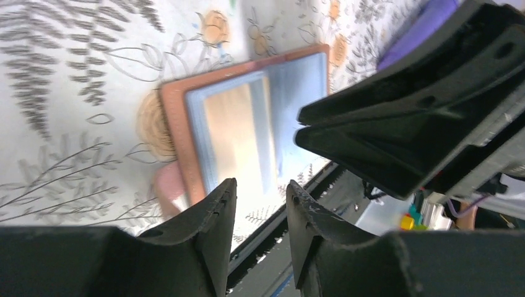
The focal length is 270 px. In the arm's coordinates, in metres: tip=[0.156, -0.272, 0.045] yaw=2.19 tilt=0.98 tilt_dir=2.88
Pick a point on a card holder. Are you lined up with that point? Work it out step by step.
Card holder: at (241, 124)
Spot straight below the gripper: (223, 171)
Offset right in the picture ≈ 0.015 m
Offset up in the picture ≈ 0.028 m
Picture right, in the arm's axes = (cos(yaw), sin(yaw)) = (cos(2.19), sin(2.19)) = (-0.580, 0.814)
Picture up, in the arm's axes = (-sin(yaw), cos(yaw)) = (-0.814, -0.580)
Move = offset right * picture right + offset up * picture up = 0.015 * (-0.580, 0.814) + 0.028 * (-0.814, -0.580) = (-0.031, -0.004) m
Target = tip + move = (0.156, -0.272) + (-0.031, -0.004) = (0.125, -0.276) m
Length of the move = sqrt((-0.031)^2 + (-0.004)^2) = 0.031 m
Lined up (within 0.02 m)? 0.031 >= 0.02, so no
